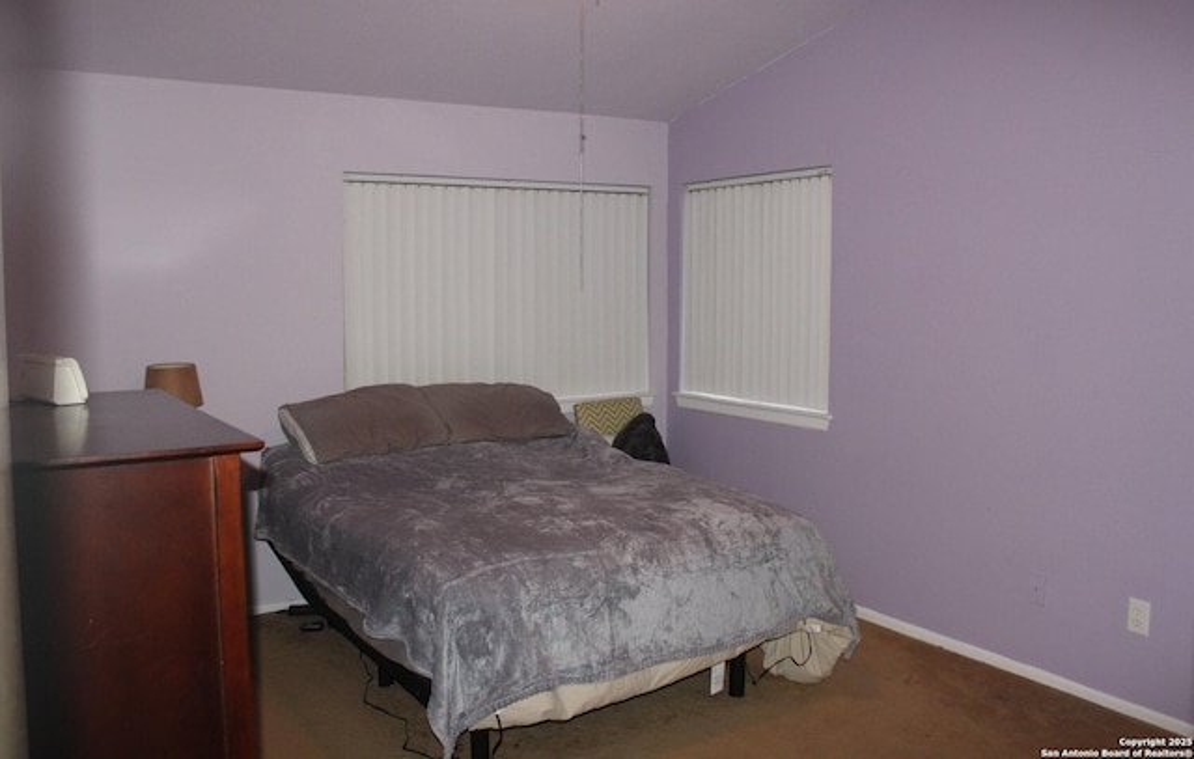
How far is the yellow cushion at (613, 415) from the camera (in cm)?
512.5
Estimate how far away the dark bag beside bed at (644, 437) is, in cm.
508.6
